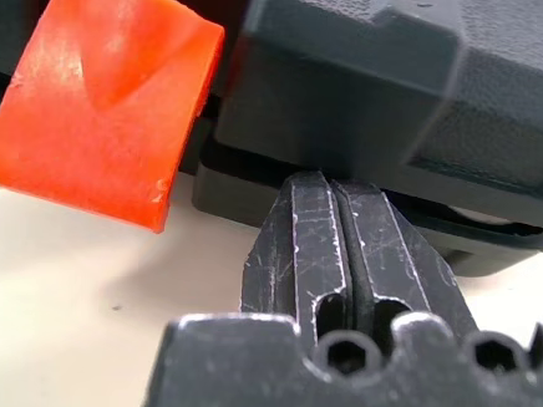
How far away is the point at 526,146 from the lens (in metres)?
0.089

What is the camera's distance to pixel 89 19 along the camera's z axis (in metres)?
0.075

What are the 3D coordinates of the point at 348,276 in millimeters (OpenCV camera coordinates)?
(10, 9, 64)

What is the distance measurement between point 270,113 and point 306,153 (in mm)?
11

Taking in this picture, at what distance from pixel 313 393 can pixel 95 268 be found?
8.4 centimetres

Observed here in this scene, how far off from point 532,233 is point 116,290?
9.7 cm

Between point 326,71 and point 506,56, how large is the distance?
0.116 feet

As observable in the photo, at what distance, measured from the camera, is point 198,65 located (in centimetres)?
7.8

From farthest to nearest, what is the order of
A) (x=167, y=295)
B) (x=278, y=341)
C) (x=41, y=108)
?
(x=167, y=295), (x=41, y=108), (x=278, y=341)

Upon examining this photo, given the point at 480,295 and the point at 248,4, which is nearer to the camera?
the point at 248,4

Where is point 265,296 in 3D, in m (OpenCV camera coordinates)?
(-0.001, 0.012, 0.064)

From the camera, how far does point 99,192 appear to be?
7.3 cm

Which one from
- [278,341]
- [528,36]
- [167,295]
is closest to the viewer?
[278,341]

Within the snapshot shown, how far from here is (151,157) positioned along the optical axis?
0.241 feet

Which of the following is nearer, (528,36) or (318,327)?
(318,327)

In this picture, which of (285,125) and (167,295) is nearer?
(285,125)

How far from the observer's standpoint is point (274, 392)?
0.141ft

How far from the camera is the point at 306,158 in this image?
0.092 metres

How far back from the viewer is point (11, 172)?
0.235 feet

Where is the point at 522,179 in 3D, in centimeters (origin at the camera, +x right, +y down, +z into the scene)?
(5.1, -0.5, 9.6)

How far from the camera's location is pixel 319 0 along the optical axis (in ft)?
0.251

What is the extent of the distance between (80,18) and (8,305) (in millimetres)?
65
